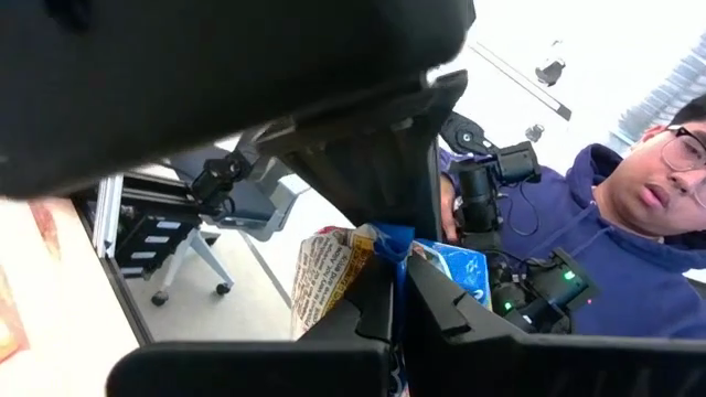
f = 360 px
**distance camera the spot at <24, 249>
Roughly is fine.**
0.4 m.

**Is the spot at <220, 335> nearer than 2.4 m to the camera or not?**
Yes.

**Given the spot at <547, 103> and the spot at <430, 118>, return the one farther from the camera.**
The spot at <547, 103>.

